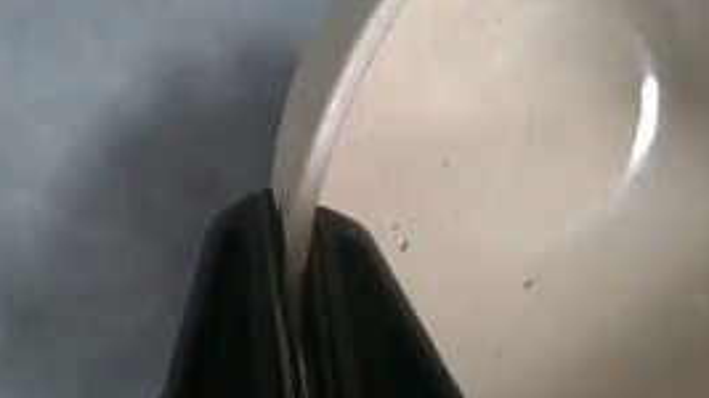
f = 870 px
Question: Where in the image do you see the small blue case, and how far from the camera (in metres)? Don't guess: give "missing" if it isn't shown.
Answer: missing

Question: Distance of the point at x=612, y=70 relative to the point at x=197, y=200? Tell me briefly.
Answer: Around 0.523 metres, point to point.

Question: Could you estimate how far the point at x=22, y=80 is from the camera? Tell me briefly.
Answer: Around 0.624 metres.

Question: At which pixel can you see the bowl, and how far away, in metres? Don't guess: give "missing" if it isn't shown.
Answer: x=651, y=181, 0.185 metres

